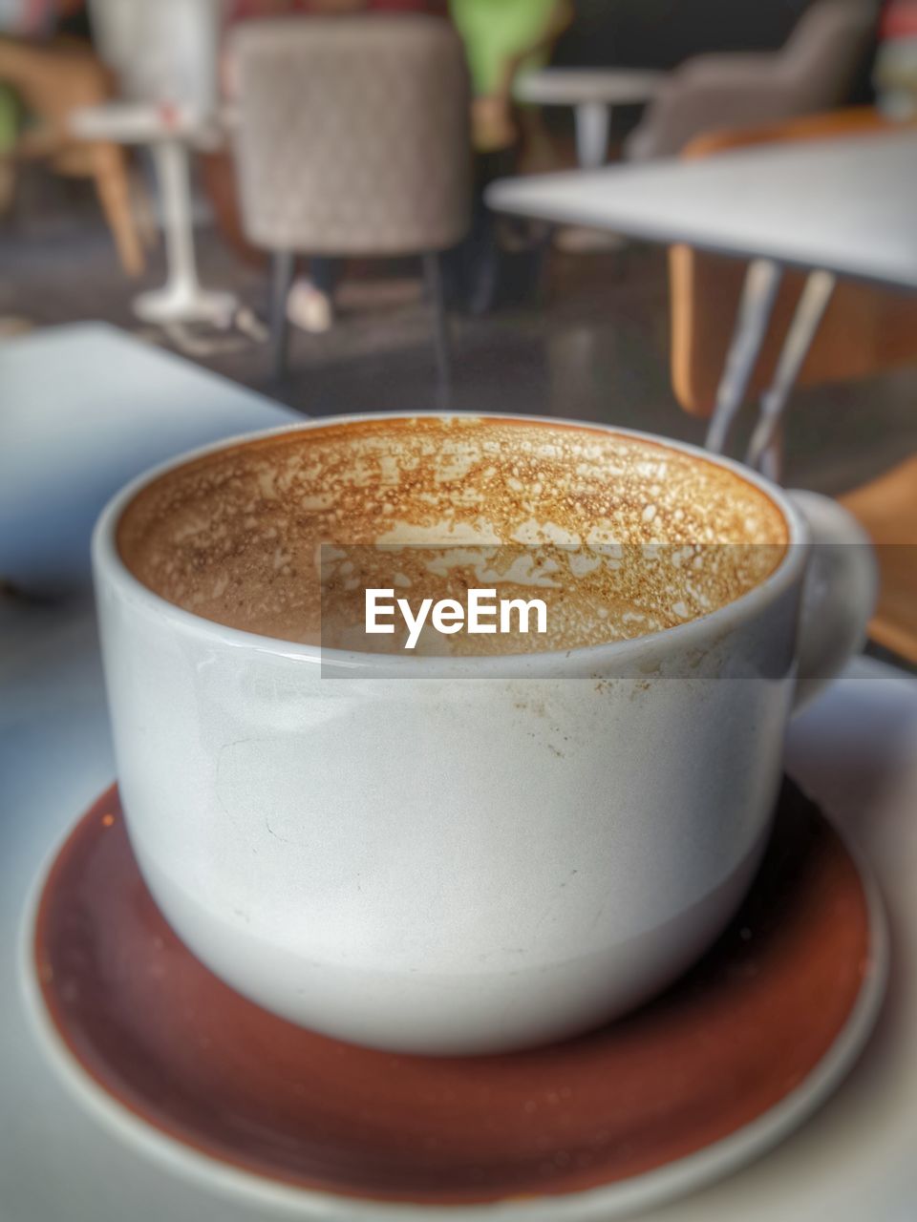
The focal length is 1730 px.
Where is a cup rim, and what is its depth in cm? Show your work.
Position in the image: (449, 664)
Edge pixels: (92, 558), (796, 572)
Span in the image = √((796 − 92)² + (572 − 558)²) = 704 px
Actual span ≈ 10.5 cm
Depth = focal length × actual span / span in the image = 1730 × 10.5 / 704 = 25.8 cm
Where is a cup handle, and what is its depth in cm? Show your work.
Position in the image: (832, 593)
Edge pixels: (807, 703), (837, 502)
Span in the image = √((837 − 807)² + (703 − 502)²) = 203 px
Actual span ≈ 3.8 cm
Depth = focal length × actual span / span in the image = 1730 × 3.8 / 203 = 32.4 cm
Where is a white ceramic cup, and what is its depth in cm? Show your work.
Position in the image: (466, 795)
Edge pixels: (136, 845), (778, 753)
Span in the image = √((778 − 136)² + (845 − 753)²) = 649 px
Actual span ≈ 9.8 cm
Depth = focal length × actual span / span in the image = 1730 × 9.8 / 649 = 26.1 cm
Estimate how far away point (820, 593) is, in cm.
32.1
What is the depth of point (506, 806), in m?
0.252
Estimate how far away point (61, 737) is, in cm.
37.9
